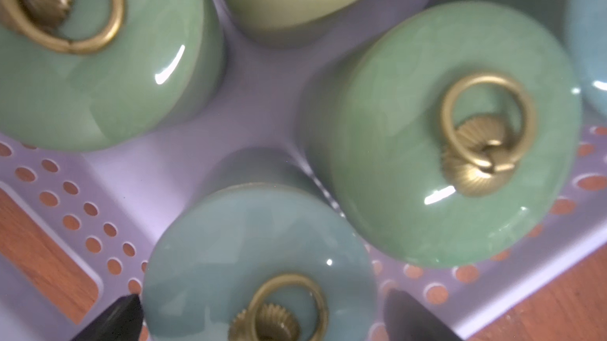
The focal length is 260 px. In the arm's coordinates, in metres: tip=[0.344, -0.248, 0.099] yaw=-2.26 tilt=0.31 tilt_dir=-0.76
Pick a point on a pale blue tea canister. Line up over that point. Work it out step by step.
Pale blue tea canister: at (258, 249)
Where the gripper would land: (265, 301)
Gap right in the image ≈ -0.003 m
Gap up in the image ≈ 0.024 m
Image right, in the arm's axes = (cos(yaw), sin(yaw)) = (cos(-2.26), sin(-2.26)) = (-0.636, -0.772)
Image up, in the arm's axes = (-sin(yaw), cos(yaw)) = (0.772, -0.636)
Move = gap right · image right + gap up · image up = -0.003 · (-0.636, -0.772) + 0.024 · (0.772, -0.636) = (0.020, -0.013) m
Goal = tip + move = (0.344, -0.248) + (0.020, -0.013) = (0.364, -0.261) m
Distance to move = √(0.020² + (-0.013)²) = 0.024 m
Already lined up (within 0.02 m)? 0.024 ≥ 0.02, so no
